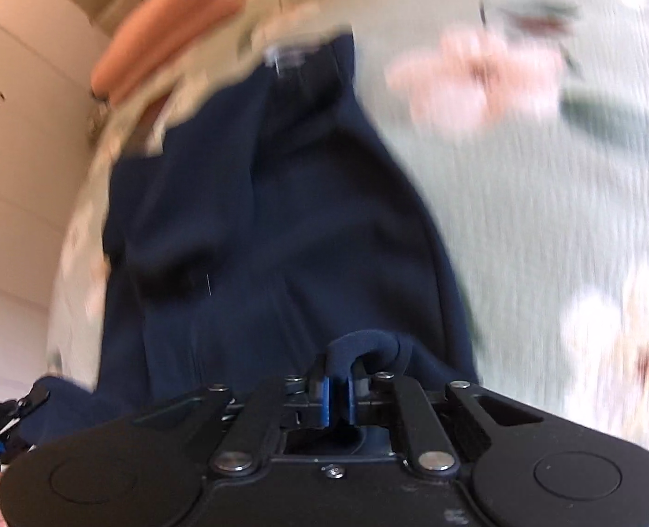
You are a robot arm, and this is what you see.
what depth is the hoodie at (263, 241) at Answer: Approx. 35.5 centimetres
What distance is the bedspread at (565, 208) from the camera at? Answer: Approx. 22.1 centimetres
What is the Euclidean distance between the hoodie at (263, 241) and the bedspread at (565, 208)? Answer: Approx. 28.4 centimetres
Depth to pixel (410, 322), please. Answer: Approx. 24.4 centimetres
Looking at this photo, is pixel (55, 129) or pixel (148, 170) farther from where the picture was taken? Answer: Pixel (55, 129)
camera-to-pixel (244, 334) minus camera-to-pixel (435, 329)? Answer: Approx. 7.8 centimetres
Roughly how far is pixel (449, 191) from pixel (410, 322) in the actual scene? Answer: Approx. 12.0 centimetres
Pixel (449, 191) — depth? Answer: Approx. 28.0 centimetres
